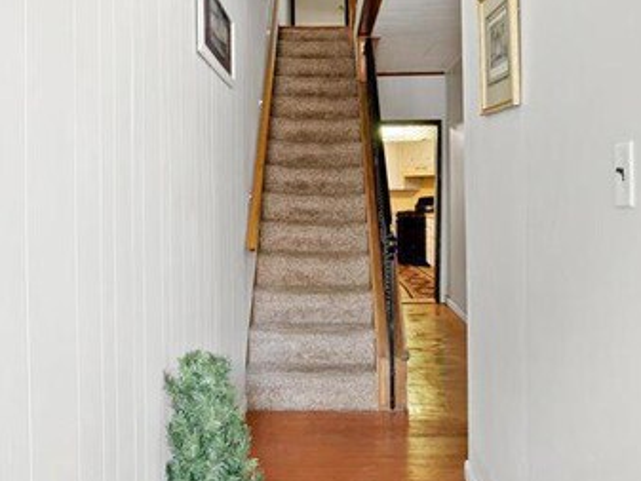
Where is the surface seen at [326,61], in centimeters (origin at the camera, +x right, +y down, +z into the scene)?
(5, -161, 605)

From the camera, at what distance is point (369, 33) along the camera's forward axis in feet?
18.3

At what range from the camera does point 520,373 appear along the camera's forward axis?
2085 mm

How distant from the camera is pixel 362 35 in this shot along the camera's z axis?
5752 mm

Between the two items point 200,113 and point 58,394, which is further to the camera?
point 200,113

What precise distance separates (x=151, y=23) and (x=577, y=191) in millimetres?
1198

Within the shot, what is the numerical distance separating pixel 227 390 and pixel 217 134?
1374 mm

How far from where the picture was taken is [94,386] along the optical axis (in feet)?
4.80

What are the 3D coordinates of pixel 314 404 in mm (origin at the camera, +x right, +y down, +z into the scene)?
(-32, 889, 3839)

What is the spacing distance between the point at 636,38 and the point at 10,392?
1.27 m

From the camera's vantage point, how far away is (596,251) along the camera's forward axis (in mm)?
1489

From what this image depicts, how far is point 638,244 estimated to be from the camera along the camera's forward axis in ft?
4.30

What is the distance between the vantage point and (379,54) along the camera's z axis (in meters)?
6.36

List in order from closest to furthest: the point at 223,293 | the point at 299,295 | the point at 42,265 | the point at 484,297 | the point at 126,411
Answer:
the point at 42,265
the point at 126,411
the point at 484,297
the point at 223,293
the point at 299,295

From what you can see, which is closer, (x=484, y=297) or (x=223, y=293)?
(x=484, y=297)

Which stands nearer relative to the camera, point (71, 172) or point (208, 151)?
point (71, 172)

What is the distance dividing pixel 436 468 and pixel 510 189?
4.70 feet

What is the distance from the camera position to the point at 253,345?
406 cm

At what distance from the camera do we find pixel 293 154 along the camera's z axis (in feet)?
17.0

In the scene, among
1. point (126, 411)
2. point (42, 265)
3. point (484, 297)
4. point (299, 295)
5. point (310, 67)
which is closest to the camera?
point (42, 265)

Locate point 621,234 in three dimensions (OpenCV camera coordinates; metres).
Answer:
(0.60, -0.01, 1.37)

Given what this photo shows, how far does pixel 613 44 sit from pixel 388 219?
9.87 ft

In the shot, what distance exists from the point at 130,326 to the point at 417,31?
4423mm
